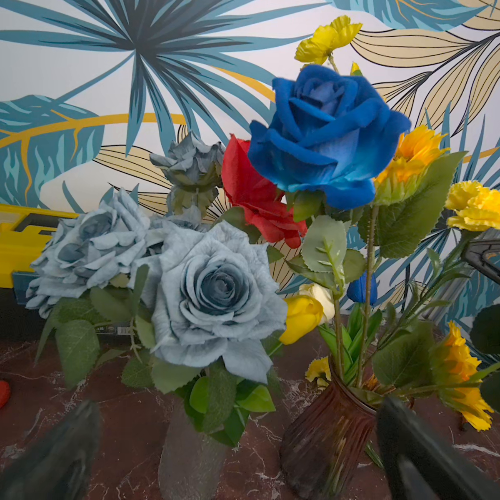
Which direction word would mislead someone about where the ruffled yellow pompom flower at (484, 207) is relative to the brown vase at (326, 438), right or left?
left
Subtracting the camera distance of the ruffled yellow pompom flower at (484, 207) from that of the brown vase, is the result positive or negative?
positive
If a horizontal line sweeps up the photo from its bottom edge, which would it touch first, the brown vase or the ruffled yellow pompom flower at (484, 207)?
the brown vase
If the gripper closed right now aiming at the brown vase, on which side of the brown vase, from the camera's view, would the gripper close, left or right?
left
